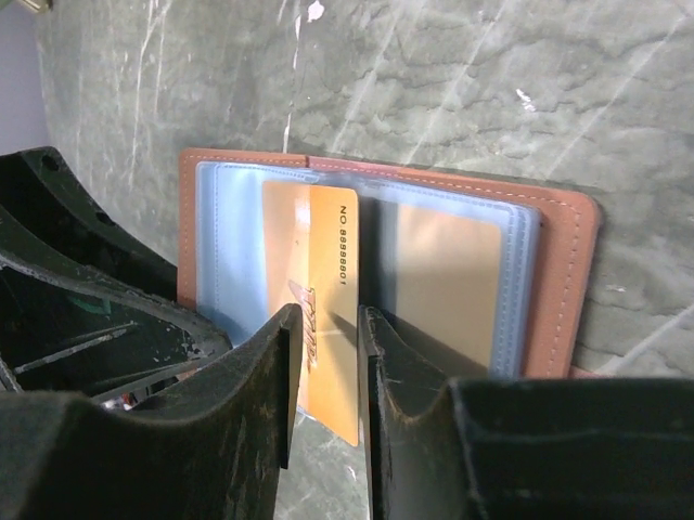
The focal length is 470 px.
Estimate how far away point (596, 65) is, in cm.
9.6
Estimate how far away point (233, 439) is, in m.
0.068
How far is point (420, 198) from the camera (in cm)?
13.0
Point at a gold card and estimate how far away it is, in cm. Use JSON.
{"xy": [310, 211], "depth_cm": 15.4}
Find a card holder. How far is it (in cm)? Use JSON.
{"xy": [425, 224], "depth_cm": 13.0}
